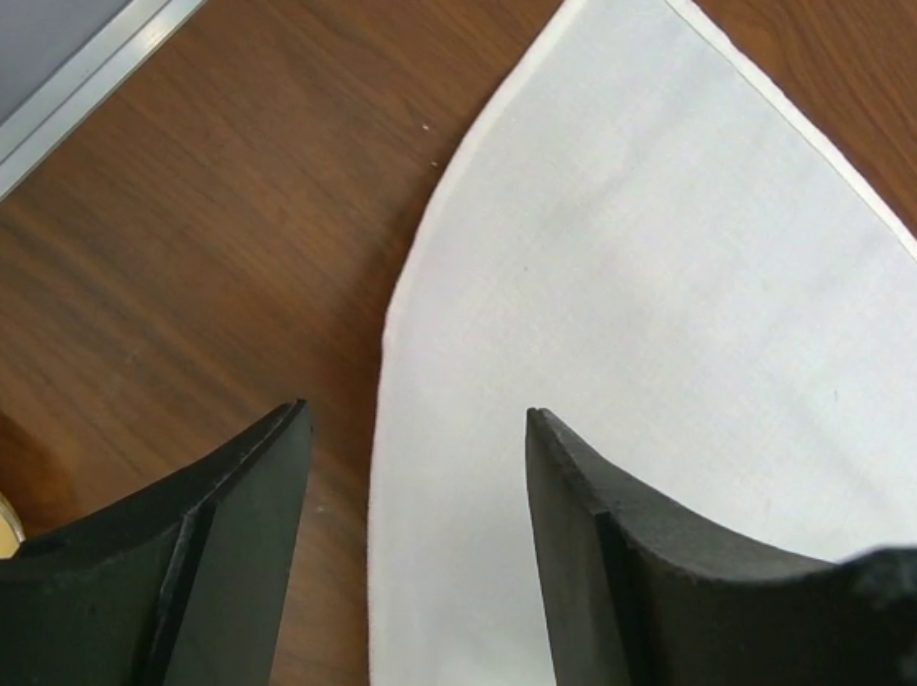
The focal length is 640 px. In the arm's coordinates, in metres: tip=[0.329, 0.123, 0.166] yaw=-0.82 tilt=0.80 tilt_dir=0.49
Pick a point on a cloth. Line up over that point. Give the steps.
Cloth: pixel (651, 260)
Where the gripper would land: (344, 342)
Error right in the picture: about 0.157 m
Error up in the picture: about 0.039 m
Picture right, in the arm's axes = (cos(yaw), sin(yaw)) = (cos(-0.82), sin(-0.82)) = (0.682, -0.731)
Picture up, in the arm's axes = (-sin(yaw), cos(yaw)) = (0.731, 0.682)
Move = error right * picture right + error up * picture up = 0.157 * (0.682, -0.731) + 0.039 * (0.731, 0.682) = (0.136, -0.088) m
New position = tip + move = (0.329, 0.123) + (0.136, -0.088) = (0.465, 0.035) m
Length of the move = sqrt(0.136^2 + (-0.088)^2) = 0.162 m
Lined up before moving (within 0.02 m)? 0.162 >= 0.02, so no
